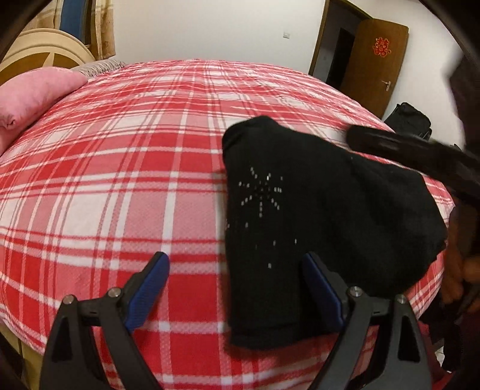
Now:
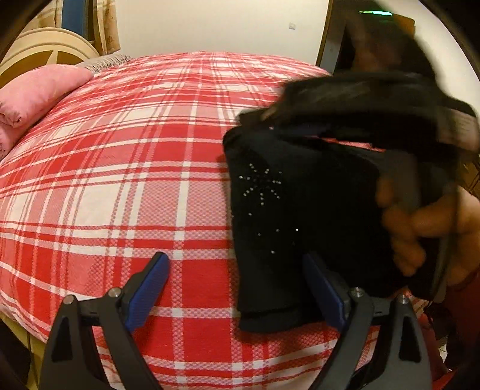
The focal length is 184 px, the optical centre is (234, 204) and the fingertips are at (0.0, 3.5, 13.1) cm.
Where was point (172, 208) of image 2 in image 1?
[158, 221]
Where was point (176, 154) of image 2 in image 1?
[164, 164]
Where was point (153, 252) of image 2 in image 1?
[139, 264]
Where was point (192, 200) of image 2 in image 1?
[179, 212]
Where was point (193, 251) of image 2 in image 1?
[180, 265]
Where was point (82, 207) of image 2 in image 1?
[70, 216]
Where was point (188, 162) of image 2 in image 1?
[176, 172]
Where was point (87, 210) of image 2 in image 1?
[75, 219]
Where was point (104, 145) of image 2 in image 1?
[93, 153]
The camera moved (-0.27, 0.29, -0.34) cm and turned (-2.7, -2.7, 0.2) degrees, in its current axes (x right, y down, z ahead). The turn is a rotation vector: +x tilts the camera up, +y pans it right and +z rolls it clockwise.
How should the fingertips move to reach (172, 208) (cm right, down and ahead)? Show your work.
Match in image 1: (158, 221)
Lens distortion: small
Corrected for the turn = (158, 221) rotated by (2.7, 2.7, -0.2) degrees = (168, 212)
Disparity in x = 168 − 172 = -4 px, too small to triangulate
Depth by eye ≈ 14.0 cm
Right of the camera ≈ -4.9 cm
Down from the camera ≈ 0.3 cm
Offset = (right, down, depth) − fingertips = (-4.9, 0.3, 14.0) − (0.0, 3.5, 13.1) = (-4.9, -3.2, 0.9) cm
Is that point where the fingertips would close? no
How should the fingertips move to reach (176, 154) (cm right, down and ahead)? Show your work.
Match in image 1: (164, 164)
Lens distortion: small
Corrected for the turn = (164, 164) rotated by (2.7, 2.7, -0.2) degrees = (173, 156)
Disparity in x = 173 − 176 = -3 px, too small to triangulate
Depth by eye ≈ 17.5 cm
Right of the camera ≈ -5.9 cm
Down from the camera ≈ -5.0 cm
Offset = (right, down, depth) − fingertips = (-5.9, -5.0, 17.5) − (0.0, 3.5, 13.1) = (-5.9, -8.5, 4.4) cm
Is that point where the fingertips would close? no
